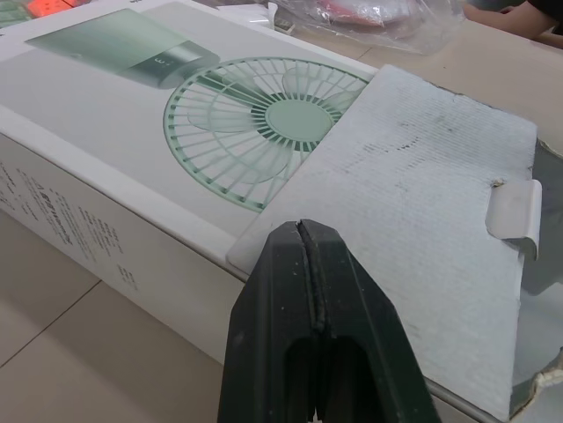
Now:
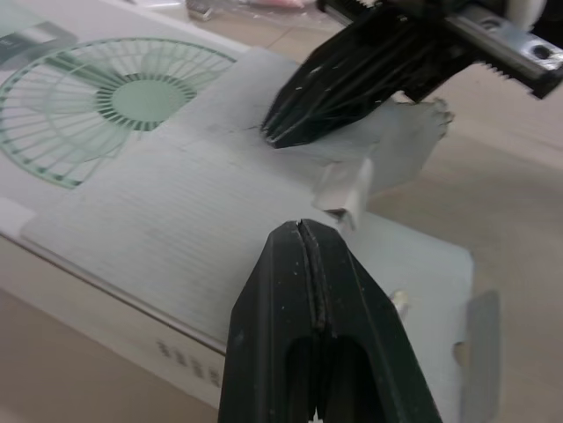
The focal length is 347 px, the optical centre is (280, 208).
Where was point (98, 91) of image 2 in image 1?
[252, 110]
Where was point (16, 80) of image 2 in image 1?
[177, 98]
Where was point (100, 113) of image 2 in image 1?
[260, 132]
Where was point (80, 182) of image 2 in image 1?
[263, 205]
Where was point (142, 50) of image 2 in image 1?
[279, 70]
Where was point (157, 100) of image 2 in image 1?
[307, 119]
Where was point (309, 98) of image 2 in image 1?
moved
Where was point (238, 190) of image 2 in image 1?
[415, 216]
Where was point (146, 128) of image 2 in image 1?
[305, 148]
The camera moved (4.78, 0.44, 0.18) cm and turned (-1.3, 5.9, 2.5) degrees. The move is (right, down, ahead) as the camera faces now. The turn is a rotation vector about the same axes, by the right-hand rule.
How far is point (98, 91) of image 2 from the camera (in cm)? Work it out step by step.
In image 1: (252, 110)
Lens distortion: small
With the camera's turn undone = (252, 110) rotated by (1.3, -5.9, -2.5) degrees = (211, 102)
Parallax in x = 211 - 98 = 113 px
Pixels from centre = 211 - 280 = -69 px
Depth = (focal length * move right - pixels from centre * move ahead) / parallax = (347 * 4.78 - (-69) * 0.18) / 113 = (1658.66 - (-12.42)) / 113 = 1671.08 / 113 = 14.8 cm
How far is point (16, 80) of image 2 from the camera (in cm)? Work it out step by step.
In image 1: (177, 98)
Lens distortion: small
With the camera's turn undone = (177, 98) rotated by (1.3, -5.9, -2.5) degrees = (131, 91)
Parallax in x = 131 - 16 = 115 px
Pixels from centre = 131 - 280 = -149 px
Depth = (focal length * move right - pixels from centre * move ahead) / parallax = (347 * 4.78 - (-149) * 0.18) / 115 = (1658.66 - (-26.82)) / 115 = 1685.48 / 115 = 14.7 cm
